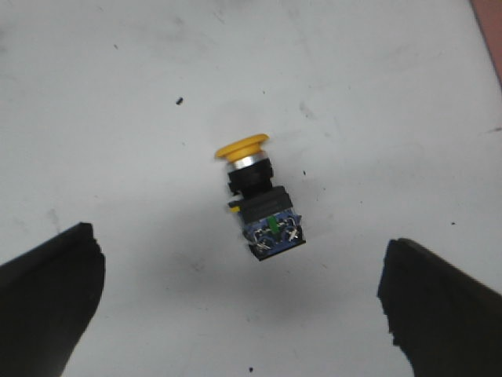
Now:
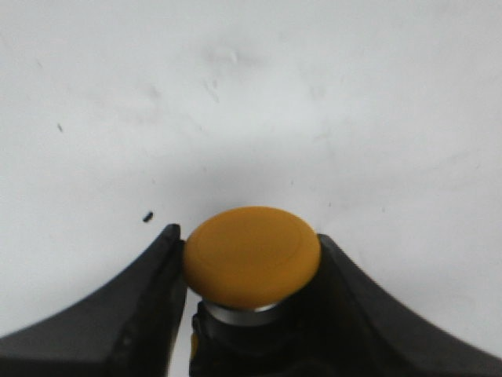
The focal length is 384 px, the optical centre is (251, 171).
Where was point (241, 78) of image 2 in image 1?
[238, 3]
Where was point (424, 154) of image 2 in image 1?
[376, 45]
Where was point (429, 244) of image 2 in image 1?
[385, 109]
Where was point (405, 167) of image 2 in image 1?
[362, 56]
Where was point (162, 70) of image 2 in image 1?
[182, 2]
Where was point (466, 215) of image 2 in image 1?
[411, 86]
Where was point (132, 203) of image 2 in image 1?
[170, 95]
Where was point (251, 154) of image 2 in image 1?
[250, 55]
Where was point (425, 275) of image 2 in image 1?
[384, 131]
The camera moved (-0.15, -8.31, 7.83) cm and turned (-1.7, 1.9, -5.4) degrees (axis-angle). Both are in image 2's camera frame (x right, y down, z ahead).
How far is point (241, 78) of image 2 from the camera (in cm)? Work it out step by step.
In image 1: (238, 3)
Lens distortion: small
Without the rotation = (238, 3) rotated by (1.7, -1.9, 5.4) degrees = (242, -12)
Parallax in y = -12 - 78 = -90 px
Pixels from centre = -12 - 171 = -183 px
Depth = (focal length × move down - pixels from centre × move ahead) / parallax = (384 × (-8.31) - (-183) × 7.83) / (-90) = (-3191.04 - (-1432.89)) / (-90) = -1758.15 / (-90) = 19.5 cm
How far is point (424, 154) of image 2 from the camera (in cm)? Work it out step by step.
In image 1: (376, 45)
Lens distortion: small
Without the rotation = (376, 45) rotated by (1.7, -1.9, 5.4) degrees = (375, 45)
Parallax in y = 45 - 154 = -109 px
Pixels from centre = 45 - 171 = -126 px
Depth = (focal length × move down - pixels from centre × move ahead) / parallax = (384 × (-8.31) - (-126) × 7.83) / (-109) = (-3191.04 - (-986.58)) / (-109) = -2204.46 / (-109) = 20.2 cm
